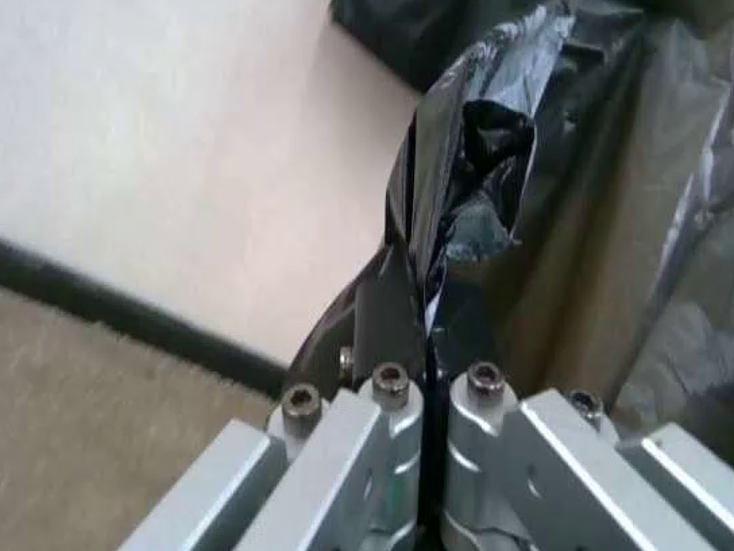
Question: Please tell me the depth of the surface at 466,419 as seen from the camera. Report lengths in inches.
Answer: 3 inches.

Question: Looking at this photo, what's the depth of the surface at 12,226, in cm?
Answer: 48 centimetres.

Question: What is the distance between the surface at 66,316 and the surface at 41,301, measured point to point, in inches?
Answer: 1 inch.

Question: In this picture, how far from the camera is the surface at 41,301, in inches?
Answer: 21 inches.

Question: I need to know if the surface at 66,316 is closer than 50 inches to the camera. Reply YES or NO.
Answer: YES.

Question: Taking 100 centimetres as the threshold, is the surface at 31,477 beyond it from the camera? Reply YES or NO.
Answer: NO.

